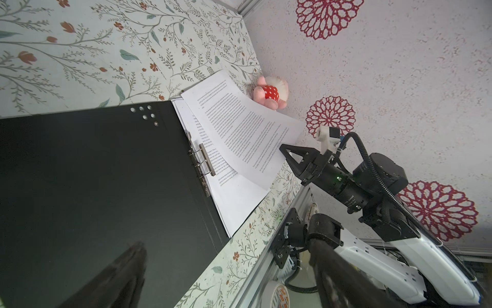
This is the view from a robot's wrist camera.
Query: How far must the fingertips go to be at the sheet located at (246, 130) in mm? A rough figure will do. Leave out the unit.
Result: 438
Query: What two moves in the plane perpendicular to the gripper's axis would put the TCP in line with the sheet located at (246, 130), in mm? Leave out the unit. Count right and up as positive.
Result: [50, -85]
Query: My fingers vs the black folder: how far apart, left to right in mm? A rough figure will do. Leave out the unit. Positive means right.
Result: -177
